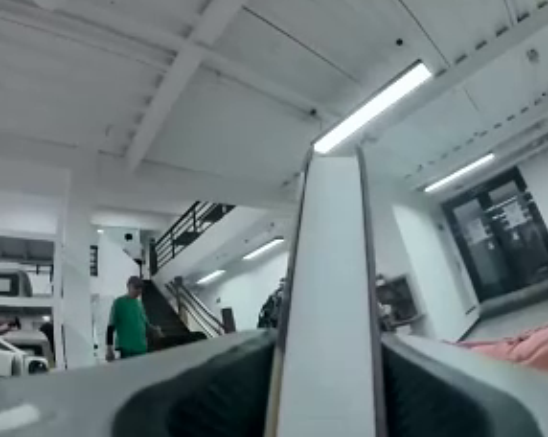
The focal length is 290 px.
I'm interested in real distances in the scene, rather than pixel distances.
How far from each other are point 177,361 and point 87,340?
2399 mm

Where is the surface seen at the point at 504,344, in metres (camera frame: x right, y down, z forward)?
(0.624, 0.372, 0.624)

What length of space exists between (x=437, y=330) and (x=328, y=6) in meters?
3.705

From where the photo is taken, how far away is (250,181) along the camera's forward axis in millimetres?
3443

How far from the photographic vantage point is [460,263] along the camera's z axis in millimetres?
4162

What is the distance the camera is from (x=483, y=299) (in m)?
3.881

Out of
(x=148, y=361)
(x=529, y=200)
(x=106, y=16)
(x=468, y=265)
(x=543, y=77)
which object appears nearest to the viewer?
(x=148, y=361)

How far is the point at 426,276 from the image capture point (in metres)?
3.476

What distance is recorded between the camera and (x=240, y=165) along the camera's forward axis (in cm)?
319.8

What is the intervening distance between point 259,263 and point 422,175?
115.73 inches

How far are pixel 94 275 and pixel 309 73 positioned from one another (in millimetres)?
4447

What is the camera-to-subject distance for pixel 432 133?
10.215 feet

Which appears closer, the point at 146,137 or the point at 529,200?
the point at 146,137

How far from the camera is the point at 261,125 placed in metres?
2.656

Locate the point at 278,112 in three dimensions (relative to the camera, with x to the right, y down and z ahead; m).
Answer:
(0.025, -0.958, 2.525)

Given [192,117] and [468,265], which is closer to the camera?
[192,117]

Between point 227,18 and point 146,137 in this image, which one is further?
point 146,137

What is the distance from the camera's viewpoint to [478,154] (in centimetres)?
336.8

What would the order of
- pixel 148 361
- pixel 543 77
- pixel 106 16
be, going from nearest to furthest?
pixel 148 361 → pixel 106 16 → pixel 543 77

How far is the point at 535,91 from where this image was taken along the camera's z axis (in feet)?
8.032

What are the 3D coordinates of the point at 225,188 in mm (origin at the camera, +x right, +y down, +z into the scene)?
(-540, -321, 3204)

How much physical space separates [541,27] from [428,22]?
1.073 metres

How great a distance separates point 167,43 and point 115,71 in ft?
1.502
